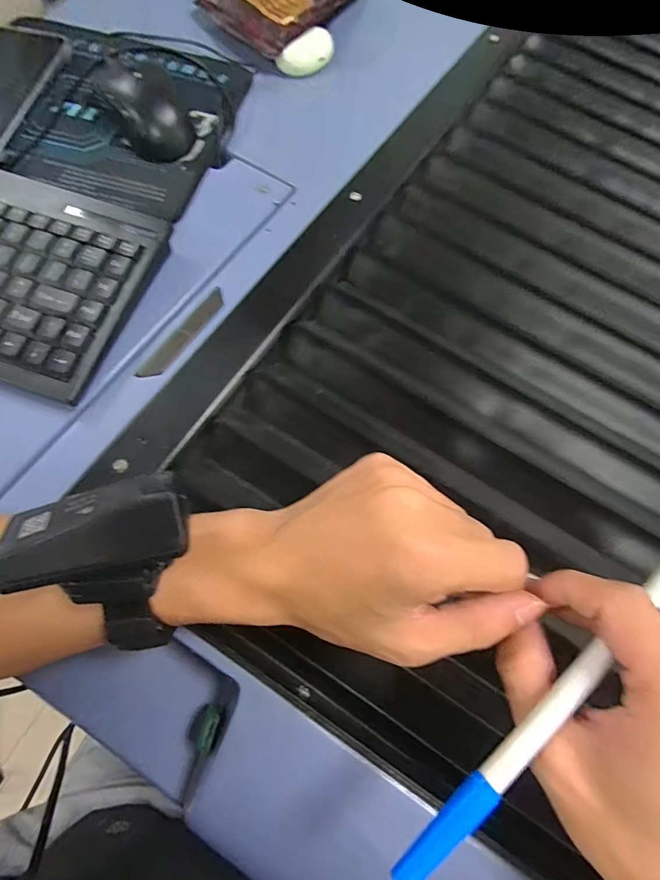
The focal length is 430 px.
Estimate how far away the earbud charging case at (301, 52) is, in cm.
44.3
